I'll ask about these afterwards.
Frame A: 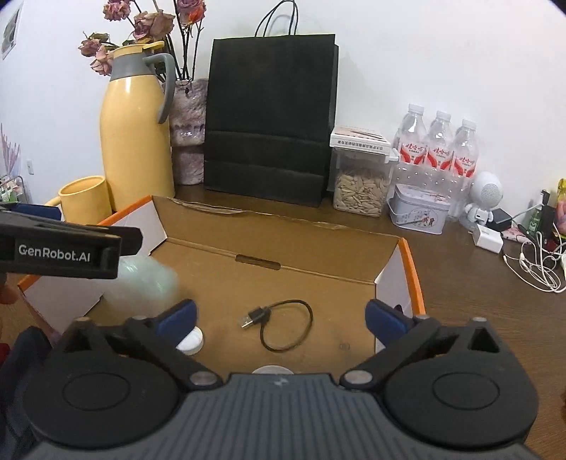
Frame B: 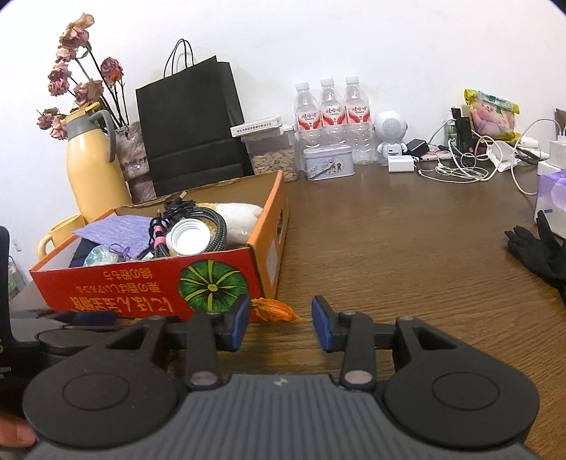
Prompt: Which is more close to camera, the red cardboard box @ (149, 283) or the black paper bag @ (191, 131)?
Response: the red cardboard box

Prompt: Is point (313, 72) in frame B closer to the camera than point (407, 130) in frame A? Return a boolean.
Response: false

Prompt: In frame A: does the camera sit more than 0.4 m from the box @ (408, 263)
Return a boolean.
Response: false

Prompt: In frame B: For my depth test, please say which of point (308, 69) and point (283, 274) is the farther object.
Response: point (308, 69)

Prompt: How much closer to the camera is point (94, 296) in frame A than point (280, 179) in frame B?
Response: 0.090 m

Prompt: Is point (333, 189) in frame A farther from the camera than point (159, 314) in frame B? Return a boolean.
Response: true

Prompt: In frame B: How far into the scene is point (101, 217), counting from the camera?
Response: 0.388 m

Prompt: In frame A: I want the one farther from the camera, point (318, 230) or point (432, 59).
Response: point (432, 59)

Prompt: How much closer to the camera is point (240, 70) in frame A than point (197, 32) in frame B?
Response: 0.106 m

